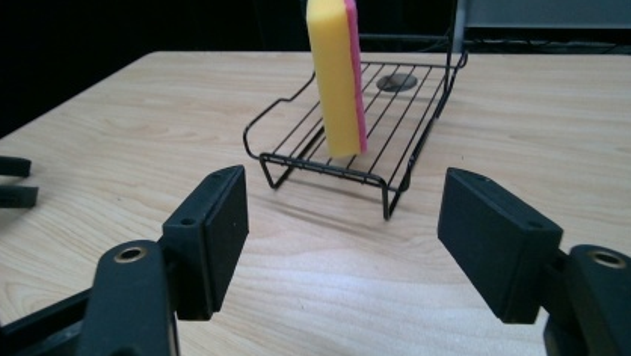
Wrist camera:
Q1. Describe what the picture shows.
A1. A yellow and pink sponge stands upright at a black wire rack on a light wood-look table, with black gripper fingers in the foreground.

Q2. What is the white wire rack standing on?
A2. The rack is black; it's on a wood-look tabletop.

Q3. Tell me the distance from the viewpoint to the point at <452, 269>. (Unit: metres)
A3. approximately 0.212 meters

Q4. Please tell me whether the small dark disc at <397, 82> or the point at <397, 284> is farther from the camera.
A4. the small dark disc at <397, 82>

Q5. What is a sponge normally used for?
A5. Cleaning and wiping things.

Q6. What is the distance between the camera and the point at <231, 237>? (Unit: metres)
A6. approximately 0.082 meters

